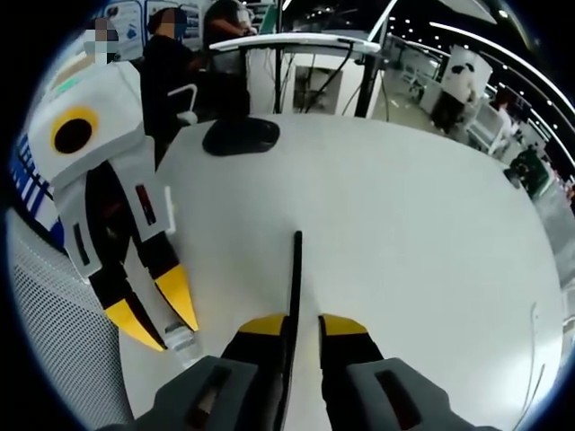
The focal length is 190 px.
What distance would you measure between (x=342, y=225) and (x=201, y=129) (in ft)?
0.862

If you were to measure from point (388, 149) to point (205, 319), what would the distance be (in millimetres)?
312

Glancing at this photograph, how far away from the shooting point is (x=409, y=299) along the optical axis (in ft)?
0.440

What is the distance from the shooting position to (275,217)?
0.562 feet

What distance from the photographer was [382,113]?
6.842 feet

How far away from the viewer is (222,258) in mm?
147

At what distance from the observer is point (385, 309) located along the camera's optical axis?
0.130 metres

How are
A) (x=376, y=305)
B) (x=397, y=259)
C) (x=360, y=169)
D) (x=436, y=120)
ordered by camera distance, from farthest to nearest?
(x=436, y=120), (x=360, y=169), (x=397, y=259), (x=376, y=305)

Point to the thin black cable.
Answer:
(295, 268)

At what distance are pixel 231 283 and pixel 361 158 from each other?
0.212 metres

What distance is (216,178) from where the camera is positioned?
19.5 cm

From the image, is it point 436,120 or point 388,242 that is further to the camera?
point 436,120

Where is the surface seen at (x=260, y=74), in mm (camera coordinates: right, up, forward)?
(-249, 1036, 1016)

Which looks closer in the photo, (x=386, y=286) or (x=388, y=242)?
(x=386, y=286)

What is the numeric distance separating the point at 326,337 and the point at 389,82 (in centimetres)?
480.0

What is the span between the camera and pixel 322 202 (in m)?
0.185

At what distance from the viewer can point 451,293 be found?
0.443ft

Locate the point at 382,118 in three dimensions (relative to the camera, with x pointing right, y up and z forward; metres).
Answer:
(1.097, 1.319, 1.971)
